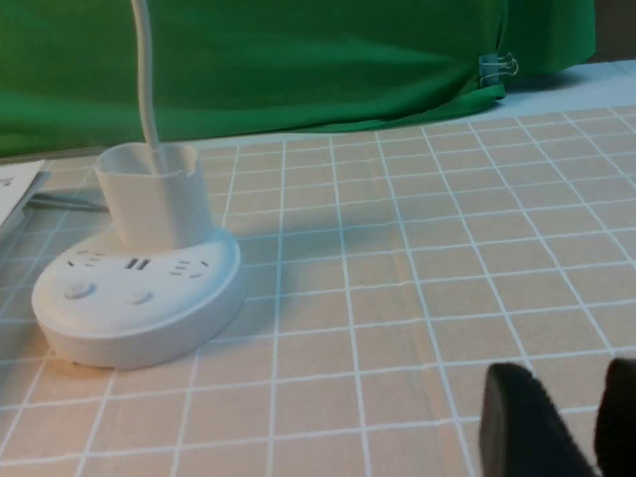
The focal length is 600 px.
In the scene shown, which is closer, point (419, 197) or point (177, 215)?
point (177, 215)

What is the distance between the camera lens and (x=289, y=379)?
343mm

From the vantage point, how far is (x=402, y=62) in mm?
605

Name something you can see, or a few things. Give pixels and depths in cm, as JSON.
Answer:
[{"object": "tablecloth", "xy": [504, 265], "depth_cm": 41.1}, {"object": "table lamp", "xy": [134, 297], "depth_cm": 36.8}]

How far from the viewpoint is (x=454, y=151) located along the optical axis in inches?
22.04

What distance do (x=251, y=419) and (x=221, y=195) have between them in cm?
25.3

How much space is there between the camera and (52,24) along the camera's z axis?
1.854 feet

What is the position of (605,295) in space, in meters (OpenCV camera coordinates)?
(0.183, 0.036, 0.377)

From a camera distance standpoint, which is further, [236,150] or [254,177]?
[236,150]

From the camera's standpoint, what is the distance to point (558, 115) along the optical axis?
1.971ft

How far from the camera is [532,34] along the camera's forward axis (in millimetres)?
628

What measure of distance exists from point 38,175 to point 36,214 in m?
0.04

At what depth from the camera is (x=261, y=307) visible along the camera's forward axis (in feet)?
1.31

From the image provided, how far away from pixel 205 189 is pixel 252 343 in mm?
110

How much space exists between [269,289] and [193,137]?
270 millimetres

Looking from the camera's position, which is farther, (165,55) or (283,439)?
(165,55)

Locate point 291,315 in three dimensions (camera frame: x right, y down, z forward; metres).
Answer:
(-0.017, 0.050, 0.389)

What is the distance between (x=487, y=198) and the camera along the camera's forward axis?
0.48m
